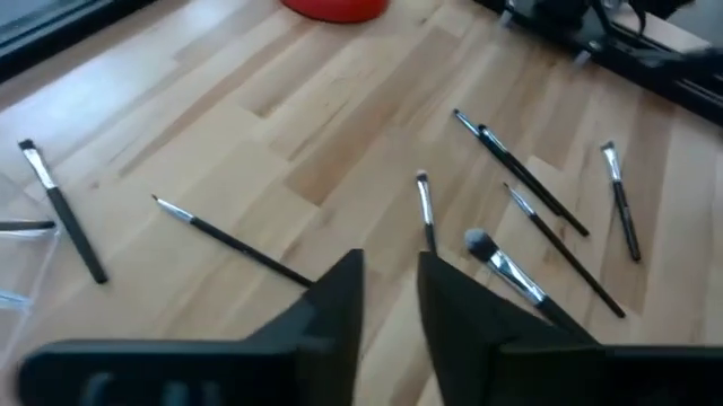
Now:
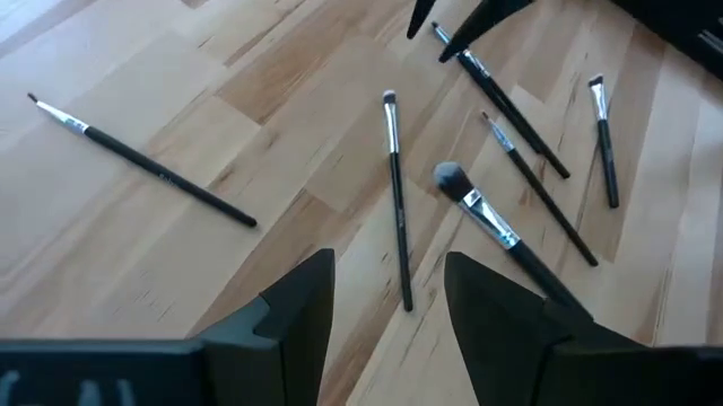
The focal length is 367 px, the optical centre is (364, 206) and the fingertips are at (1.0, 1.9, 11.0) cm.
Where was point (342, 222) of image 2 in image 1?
[389, 284]
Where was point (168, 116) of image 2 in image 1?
[247, 204]
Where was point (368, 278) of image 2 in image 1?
[413, 332]
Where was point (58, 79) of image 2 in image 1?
[169, 182]
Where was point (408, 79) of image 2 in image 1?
[436, 160]
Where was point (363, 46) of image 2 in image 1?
[397, 135]
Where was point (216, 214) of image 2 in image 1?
[286, 281]
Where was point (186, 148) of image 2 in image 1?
[262, 228]
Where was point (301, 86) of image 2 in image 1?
[348, 172]
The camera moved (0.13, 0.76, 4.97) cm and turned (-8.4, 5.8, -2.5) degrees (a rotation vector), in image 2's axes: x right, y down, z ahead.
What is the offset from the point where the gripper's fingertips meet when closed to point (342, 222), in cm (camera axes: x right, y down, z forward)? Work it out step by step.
Same point in image 1: (389, 284)
Lens distortion: small
Corrected for the turn = (389, 284) rotated by (8.4, -5.8, 2.5) degrees = (349, 229)
Disparity in x = 349 - 342 = 7 px, too small to triangulate
Depth by eye ~ 22.6 cm
Right of the camera = (x - centre x) * depth / focal length = (342 - 364) * 22.6 / 367 = -1.4 cm
Down from the camera = (y - centre y) * depth / focal length = (222 - 206) * 22.6 / 367 = 1.0 cm
From the fingertips = (right, down, depth) - fingertips = (-1.4, 1.0, 22.6) - (1.0, 1.9, 11.0) = (-2.4, -0.9, 11.6) cm
If I closed now, would that point be between the fingertips? no
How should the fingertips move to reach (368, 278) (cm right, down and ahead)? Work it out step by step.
Same point in image 1: (413, 332)
Lens distortion: small
Corrected for the turn = (413, 332) rotated by (8.4, -5.8, 2.5) degrees = (370, 275)
Disparity in y = 275 - 278 = -3 px, too small to triangulate
Depth by eye ~ 21.9 cm
Right of the camera = (x - centre x) * depth / focal length = (368 - 364) * 21.9 / 367 = 0.2 cm
Down from the camera = (y - centre y) * depth / focal length = (278 - 206) * 21.9 / 367 = 4.3 cm
From the fingertips = (right, down, depth) - fingertips = (0.2, 4.3, 21.9) - (1.0, 1.9, 11.0) = (-0.8, 2.4, 10.9) cm
If I closed now, would that point be between the fingertips? no
